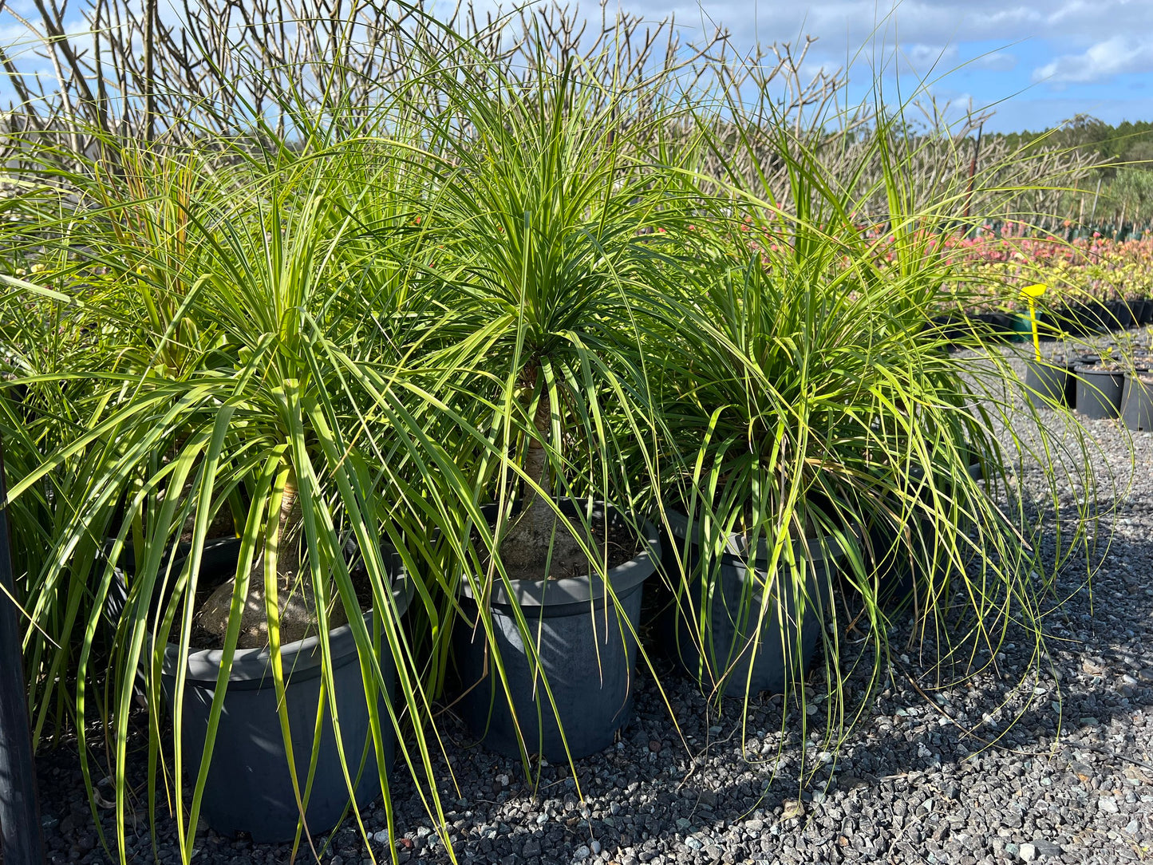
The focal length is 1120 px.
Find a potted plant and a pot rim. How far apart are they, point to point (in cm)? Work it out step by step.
Potted plant: pixel (290, 486), depth ≈ 175.9 cm
Pot rim: pixel (290, 650), depth ≈ 167.3 cm
Difference in the image plane ≈ 24.4 cm
Depth difference = 175.9 - 167.3 = 8.6 cm
Total distance = √(difference in the image plane² + depth difference²) = √(24.4² + 8.6²) = 25.9 cm
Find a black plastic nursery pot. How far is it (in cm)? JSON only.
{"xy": [257, 723], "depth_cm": 173.4}
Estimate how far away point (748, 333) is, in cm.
214.9
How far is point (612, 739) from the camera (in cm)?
209.5
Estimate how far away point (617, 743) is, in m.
2.11
